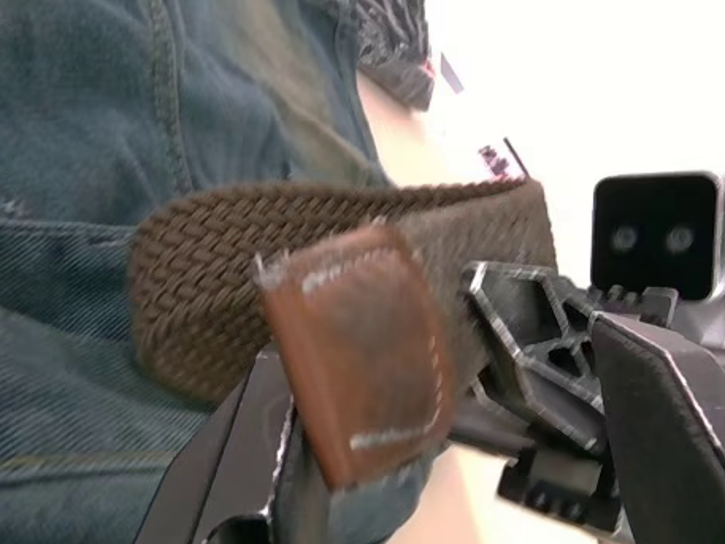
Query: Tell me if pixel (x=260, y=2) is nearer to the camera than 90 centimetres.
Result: yes
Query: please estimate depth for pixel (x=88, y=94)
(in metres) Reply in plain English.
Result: Along the camera's viewing axis, pixel (x=88, y=94) is 0.21 metres out.
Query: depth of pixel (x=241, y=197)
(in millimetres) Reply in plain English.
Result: Looking through the camera, pixel (x=241, y=197) is about 148 millimetres away.
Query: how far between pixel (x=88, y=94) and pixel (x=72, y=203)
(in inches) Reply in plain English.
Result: Pixel (x=88, y=94) and pixel (x=72, y=203) are 2 inches apart.
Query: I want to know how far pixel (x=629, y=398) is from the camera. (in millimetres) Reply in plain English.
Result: Looking through the camera, pixel (x=629, y=398) is about 78 millimetres away.
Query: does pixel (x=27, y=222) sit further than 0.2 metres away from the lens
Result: no
